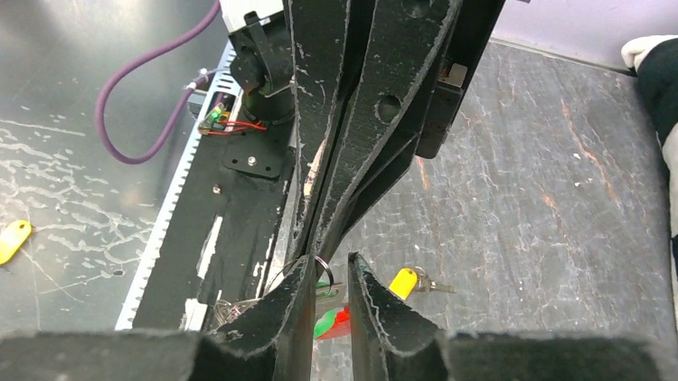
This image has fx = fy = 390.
### Does the yellow key at pixel (x=16, y=232) lie on the left-hand or right-hand side of the gripper? Tell me briefly.
Relative to the gripper, the yellow key at pixel (x=16, y=232) is on the left.

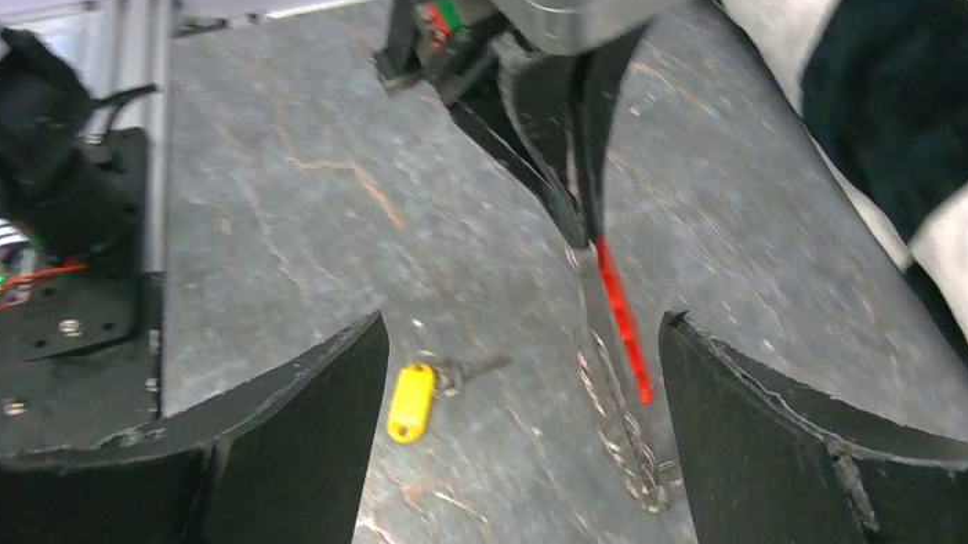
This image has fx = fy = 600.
### Does the yellow key at pixel (x=412, y=402) lie on the left-hand or right-hand side of the gripper? Tell me briefly.
Relative to the gripper, the yellow key at pixel (x=412, y=402) is on the left.

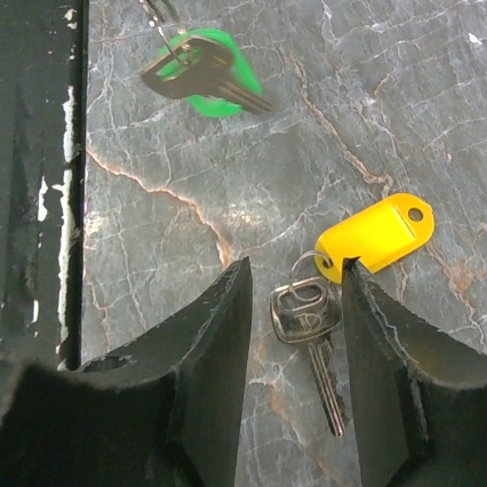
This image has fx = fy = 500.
### Does the yellow key at pixel (x=376, y=236) lie on the left-hand or right-hand side of the gripper? Tell me briefly.
Relative to the gripper, the yellow key at pixel (x=376, y=236) is on the right.

